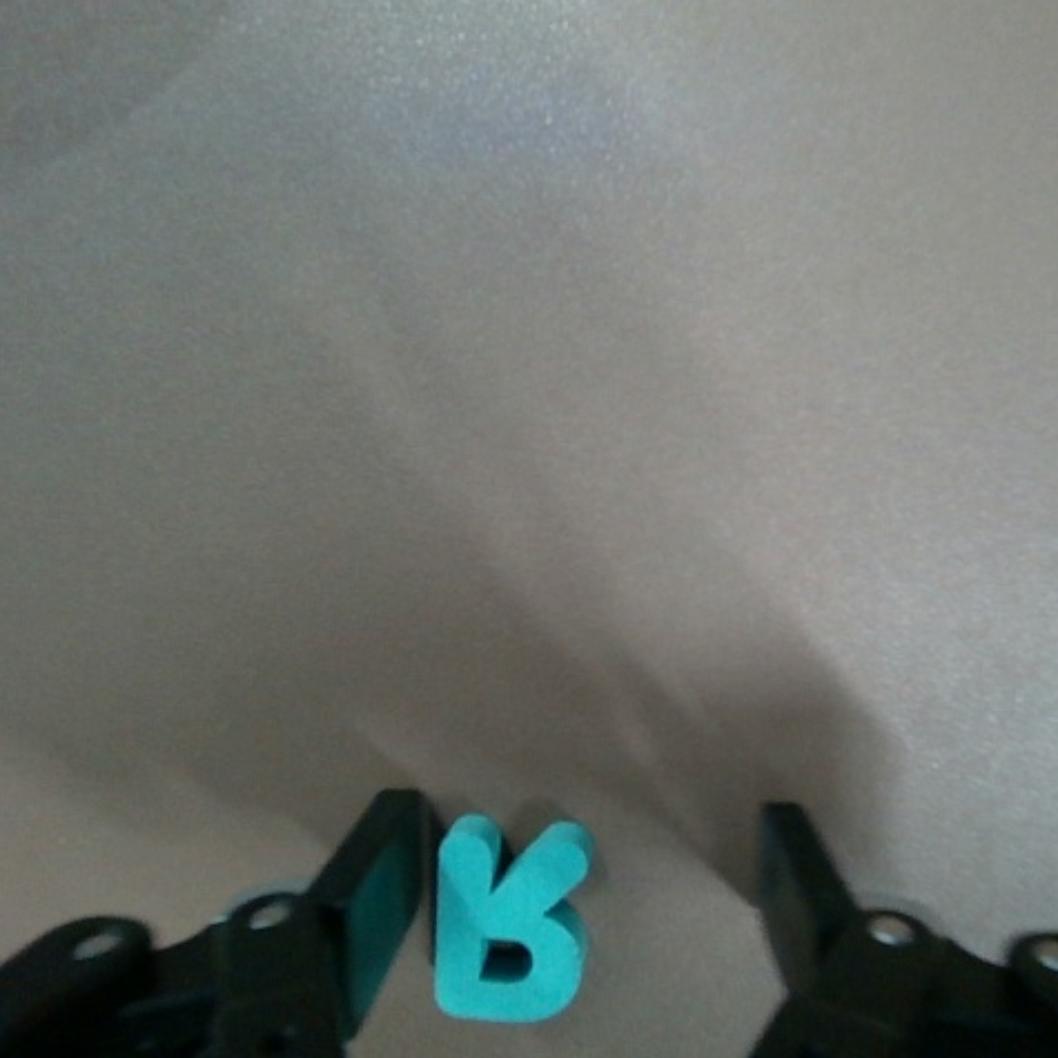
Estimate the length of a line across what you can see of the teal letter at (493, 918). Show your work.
Actual size ≈ 2.5 cm
Edge pixels: (435, 914), (582, 925)
Apparent size = √((582 - 435)² + (925 - 914)²) = 147 px
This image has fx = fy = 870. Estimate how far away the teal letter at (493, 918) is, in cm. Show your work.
Depth = focal length · actual size / apparent size = 870 · 2.5 / 147 = 14.8 cm
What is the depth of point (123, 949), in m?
0.104
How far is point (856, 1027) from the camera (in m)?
0.086
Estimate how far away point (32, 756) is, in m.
0.153
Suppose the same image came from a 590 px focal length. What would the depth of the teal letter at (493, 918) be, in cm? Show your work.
Depth = focal length · actual size / apparent size = 590 · 2.5 / 147 = 10.0 cm
